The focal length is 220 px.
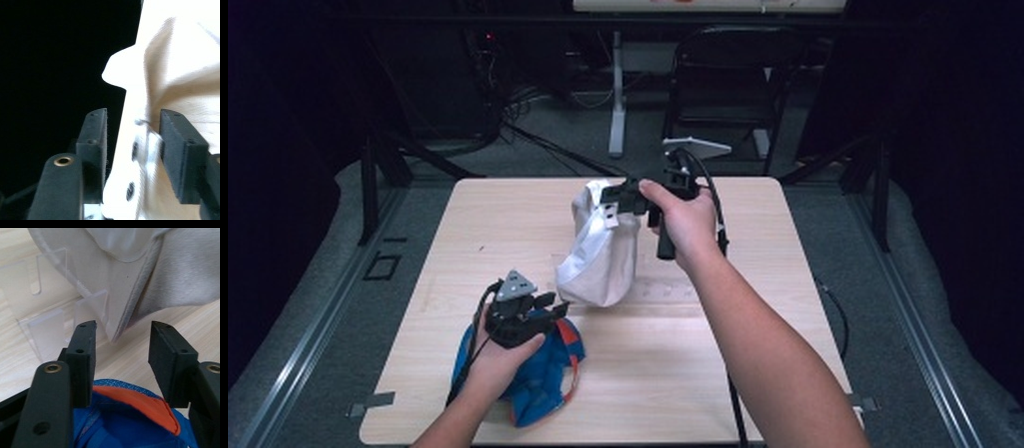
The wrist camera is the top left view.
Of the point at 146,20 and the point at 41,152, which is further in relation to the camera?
the point at 41,152

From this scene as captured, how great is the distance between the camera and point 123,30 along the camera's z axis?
1.33 meters

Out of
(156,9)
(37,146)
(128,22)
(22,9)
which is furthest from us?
(128,22)

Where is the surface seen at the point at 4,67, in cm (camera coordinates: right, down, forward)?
(-48.7, -19.6, 101.4)

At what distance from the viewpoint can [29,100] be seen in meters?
1.09

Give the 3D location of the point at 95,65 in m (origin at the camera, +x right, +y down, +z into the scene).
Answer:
(-0.082, -0.254, 1.250)

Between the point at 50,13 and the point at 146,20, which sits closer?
the point at 146,20

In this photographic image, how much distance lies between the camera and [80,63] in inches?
47.45

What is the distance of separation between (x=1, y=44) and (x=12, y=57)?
70 mm

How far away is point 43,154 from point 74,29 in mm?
686

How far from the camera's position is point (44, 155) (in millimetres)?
1159

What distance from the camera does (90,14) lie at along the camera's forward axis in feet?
3.96

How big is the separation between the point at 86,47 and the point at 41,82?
31.8cm

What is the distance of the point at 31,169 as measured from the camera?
1.13 meters

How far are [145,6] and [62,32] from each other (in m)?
0.69

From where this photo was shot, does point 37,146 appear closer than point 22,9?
No

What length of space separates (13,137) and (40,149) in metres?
0.15

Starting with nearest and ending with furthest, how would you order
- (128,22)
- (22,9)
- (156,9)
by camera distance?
(156,9)
(22,9)
(128,22)

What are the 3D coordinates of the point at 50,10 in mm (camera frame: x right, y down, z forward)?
(-297, -497, 1095)

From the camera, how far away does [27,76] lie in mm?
1072

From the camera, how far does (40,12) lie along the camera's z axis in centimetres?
107.2

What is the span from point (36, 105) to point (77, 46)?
1.262 feet

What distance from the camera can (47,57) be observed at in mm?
1111
